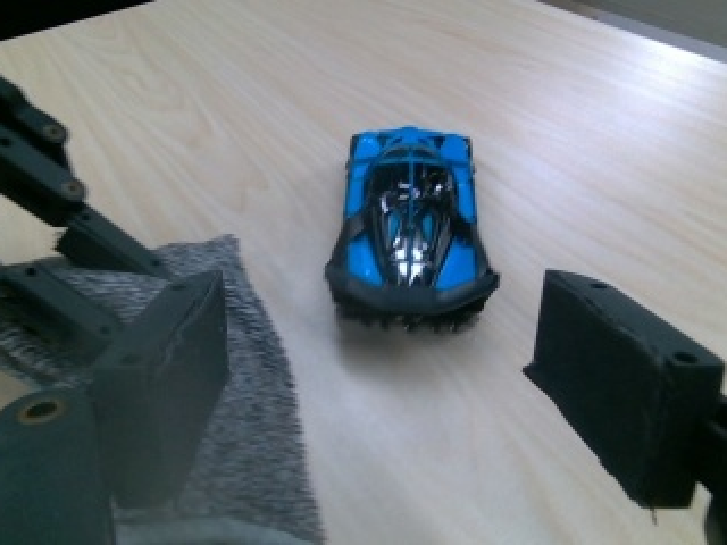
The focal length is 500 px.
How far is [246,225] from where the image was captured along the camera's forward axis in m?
0.264

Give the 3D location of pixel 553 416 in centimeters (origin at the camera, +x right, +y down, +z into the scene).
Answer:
(7.1, 5.4, 18.8)

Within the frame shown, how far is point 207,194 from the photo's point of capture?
28.4cm

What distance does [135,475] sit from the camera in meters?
0.066

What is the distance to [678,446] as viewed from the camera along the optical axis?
62 millimetres

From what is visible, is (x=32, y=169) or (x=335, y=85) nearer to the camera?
(x=32, y=169)

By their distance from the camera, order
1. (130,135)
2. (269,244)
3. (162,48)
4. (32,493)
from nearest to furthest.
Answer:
(32,493), (269,244), (130,135), (162,48)

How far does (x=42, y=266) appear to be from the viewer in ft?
0.466

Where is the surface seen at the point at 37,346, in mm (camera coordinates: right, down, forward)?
(-105, 24, 153)

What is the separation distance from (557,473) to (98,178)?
0.292 meters

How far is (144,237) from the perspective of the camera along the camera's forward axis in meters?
0.260

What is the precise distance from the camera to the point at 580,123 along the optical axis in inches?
12.73

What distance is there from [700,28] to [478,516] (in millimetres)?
1600

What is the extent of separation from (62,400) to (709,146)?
35.6 centimetres

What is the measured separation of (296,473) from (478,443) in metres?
0.067

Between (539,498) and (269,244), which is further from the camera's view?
(269,244)

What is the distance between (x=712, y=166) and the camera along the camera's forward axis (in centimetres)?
28.9
